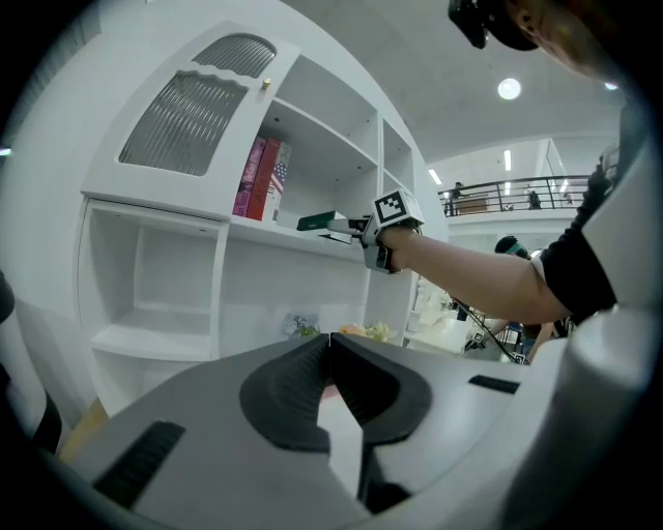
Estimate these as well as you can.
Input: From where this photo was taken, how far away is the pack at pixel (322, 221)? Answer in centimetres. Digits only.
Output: 40.2
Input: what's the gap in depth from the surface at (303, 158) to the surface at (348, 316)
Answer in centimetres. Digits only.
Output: 27.9
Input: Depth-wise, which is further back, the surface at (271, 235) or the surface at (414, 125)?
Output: surface at (414, 125)
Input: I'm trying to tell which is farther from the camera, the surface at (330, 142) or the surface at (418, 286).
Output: surface at (418, 286)
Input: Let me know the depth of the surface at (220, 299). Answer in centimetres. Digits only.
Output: 43.8
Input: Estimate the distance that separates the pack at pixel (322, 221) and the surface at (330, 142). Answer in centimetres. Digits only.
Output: 25.6
